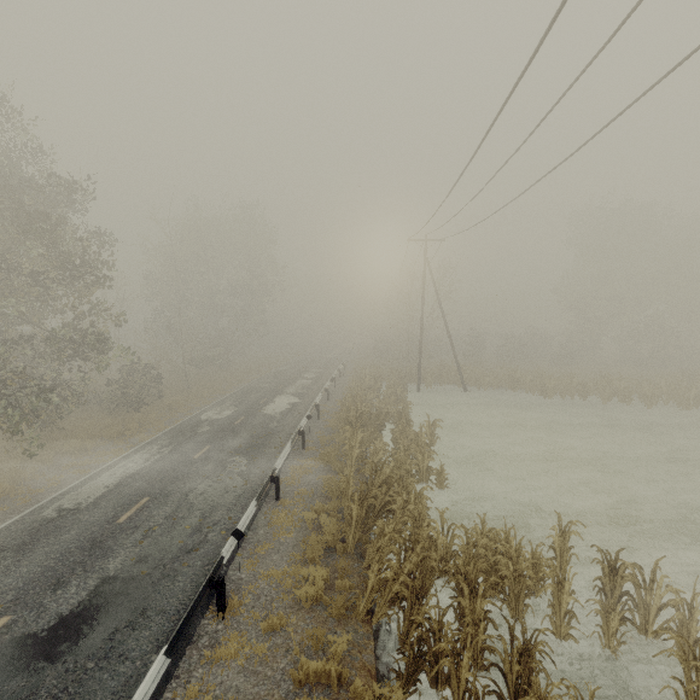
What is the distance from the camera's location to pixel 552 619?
757 centimetres

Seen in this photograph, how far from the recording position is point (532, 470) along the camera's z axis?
1665 centimetres

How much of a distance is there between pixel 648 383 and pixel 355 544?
77.1 feet

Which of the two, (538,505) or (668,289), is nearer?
(538,505)

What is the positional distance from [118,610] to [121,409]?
20.4 m

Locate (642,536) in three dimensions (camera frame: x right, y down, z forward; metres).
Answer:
(8.71, 5.57, 11.60)

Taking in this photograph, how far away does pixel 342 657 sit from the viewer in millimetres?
6949

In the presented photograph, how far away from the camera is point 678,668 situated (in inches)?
289

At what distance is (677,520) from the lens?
1239 cm

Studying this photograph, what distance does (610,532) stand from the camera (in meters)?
11.8

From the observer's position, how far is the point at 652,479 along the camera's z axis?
15331 mm

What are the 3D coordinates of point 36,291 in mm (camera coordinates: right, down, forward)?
(-12625, -2338, 15481)

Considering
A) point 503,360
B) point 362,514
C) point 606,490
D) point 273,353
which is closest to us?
point 362,514

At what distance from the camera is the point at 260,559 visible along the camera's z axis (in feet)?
32.8

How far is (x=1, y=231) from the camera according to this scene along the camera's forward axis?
16.0m

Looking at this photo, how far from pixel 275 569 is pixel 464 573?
4576 millimetres

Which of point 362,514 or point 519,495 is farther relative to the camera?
point 519,495

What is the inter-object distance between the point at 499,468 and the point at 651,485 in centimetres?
541

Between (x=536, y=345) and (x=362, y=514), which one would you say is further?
(x=536, y=345)

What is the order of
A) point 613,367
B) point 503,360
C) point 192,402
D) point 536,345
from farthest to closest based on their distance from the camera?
point 536,345 > point 503,360 > point 613,367 > point 192,402

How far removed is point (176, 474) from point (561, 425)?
2032cm

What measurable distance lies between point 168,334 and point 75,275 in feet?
88.2
